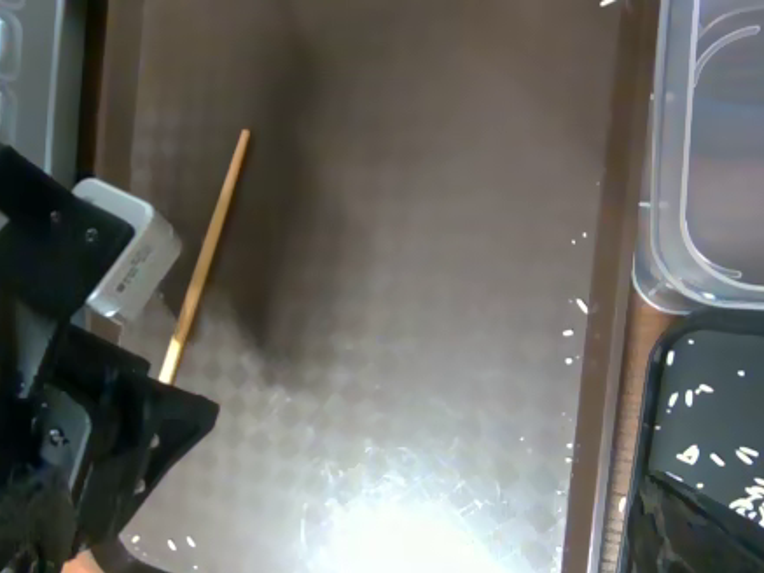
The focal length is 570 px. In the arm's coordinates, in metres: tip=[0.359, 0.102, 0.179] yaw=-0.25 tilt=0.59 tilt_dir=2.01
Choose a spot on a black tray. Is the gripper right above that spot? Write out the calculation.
Black tray: at (742, 350)
Going straight down, the gripper lands at: (501, 392)
Error right in the picture: about 0.094 m
Error up in the picture: about 0.022 m
Picture right, in the arm's axes = (cos(yaw), sin(yaw)) = (cos(-0.25), sin(-0.25)) = (0.969, -0.247)
Picture up, in the arm's axes = (-sin(yaw), cos(yaw)) = (0.247, 0.969)
Move = error right * picture right + error up * picture up = 0.094 * (0.969, -0.247) + 0.022 * (0.247, 0.969) = (0.097, -0.002) m
Goal = tip + move = (0.359, 0.102) + (0.097, -0.002) = (0.456, 0.100) m
Distance to move = sqrt(0.097^2 + (-0.002)^2) = 0.097 m
Lined up (within 0.02 m)? 0.097 >= 0.02, so no
